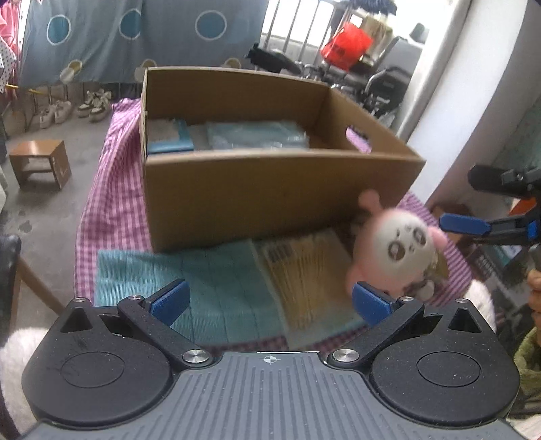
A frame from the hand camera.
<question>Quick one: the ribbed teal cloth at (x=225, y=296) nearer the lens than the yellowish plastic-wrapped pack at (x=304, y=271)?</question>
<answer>Yes.</answer>
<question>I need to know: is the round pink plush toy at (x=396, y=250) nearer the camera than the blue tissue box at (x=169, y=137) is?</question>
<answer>Yes.</answer>
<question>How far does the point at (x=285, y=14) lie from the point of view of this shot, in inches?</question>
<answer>Roughly 52.7 inches.</answer>
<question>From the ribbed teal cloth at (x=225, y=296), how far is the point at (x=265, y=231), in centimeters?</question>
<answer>Roughly 8.9 centimeters.</answer>
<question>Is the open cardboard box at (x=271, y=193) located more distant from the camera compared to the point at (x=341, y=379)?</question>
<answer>Yes.</answer>
